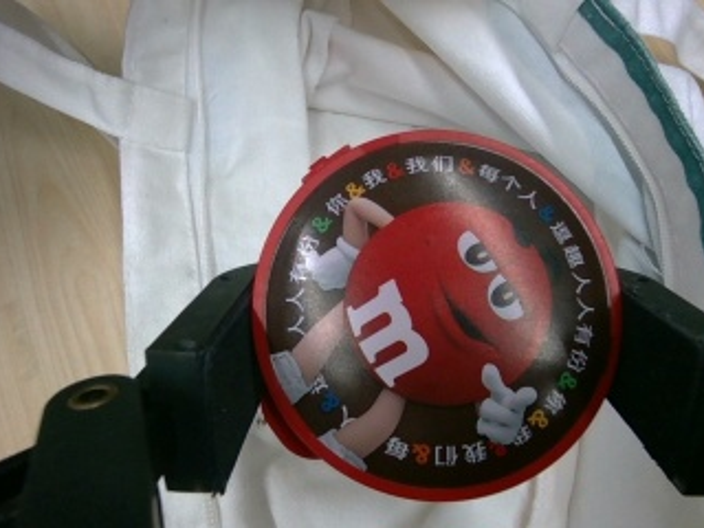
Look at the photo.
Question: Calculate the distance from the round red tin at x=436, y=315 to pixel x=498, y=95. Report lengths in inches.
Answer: roughly 6.1 in

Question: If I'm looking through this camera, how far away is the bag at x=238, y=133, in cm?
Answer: roughly 22.5 cm

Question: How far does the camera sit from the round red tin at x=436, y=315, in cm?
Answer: roughly 7.7 cm

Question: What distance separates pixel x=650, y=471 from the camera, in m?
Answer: roughly 0.165 m

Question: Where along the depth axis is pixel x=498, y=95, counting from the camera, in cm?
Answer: roughly 19.9 cm

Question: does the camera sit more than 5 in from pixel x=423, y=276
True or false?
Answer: false

